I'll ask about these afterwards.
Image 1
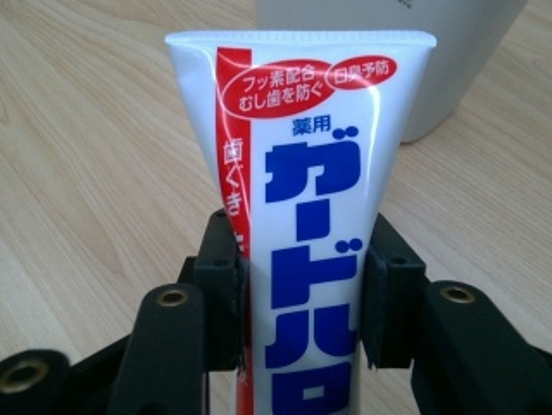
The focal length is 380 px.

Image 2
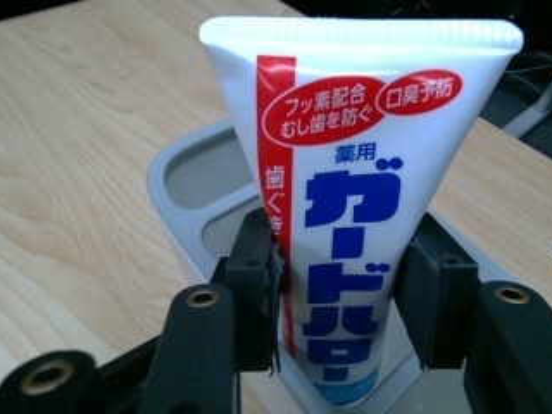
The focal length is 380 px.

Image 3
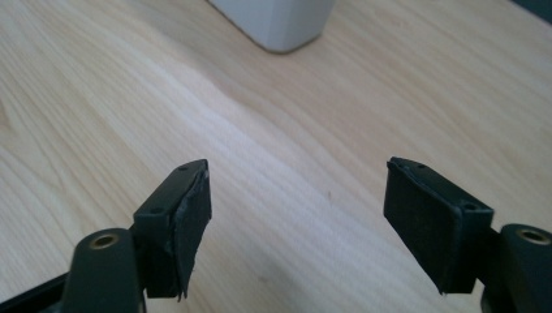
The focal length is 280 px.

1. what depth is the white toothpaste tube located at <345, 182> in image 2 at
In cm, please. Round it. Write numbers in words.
seven centimetres
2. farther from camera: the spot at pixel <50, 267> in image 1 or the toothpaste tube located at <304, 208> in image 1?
the spot at pixel <50, 267> in image 1
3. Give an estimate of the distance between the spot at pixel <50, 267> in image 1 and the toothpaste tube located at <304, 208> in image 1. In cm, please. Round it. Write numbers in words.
nineteen centimetres
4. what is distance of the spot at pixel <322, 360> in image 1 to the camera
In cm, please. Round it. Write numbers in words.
eight centimetres
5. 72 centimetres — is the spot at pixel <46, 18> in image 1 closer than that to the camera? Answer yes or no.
yes
